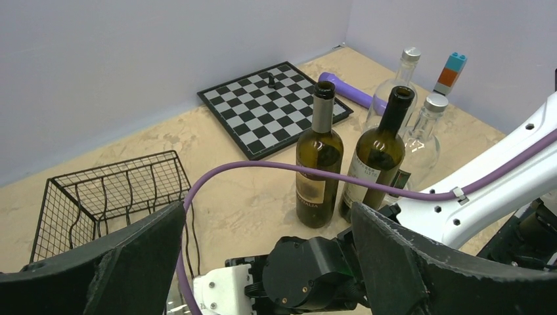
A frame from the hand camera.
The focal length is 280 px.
What depth does the camera see the spot at x=195, y=274 at?

approx. 19.4 in

Using depth, how far is the spot at x=116, y=298 from the spot at x=508, y=300?

approx. 3.8 in

How far is the spot at x=116, y=298 from me, looking through this camera?

approx. 3.3 in

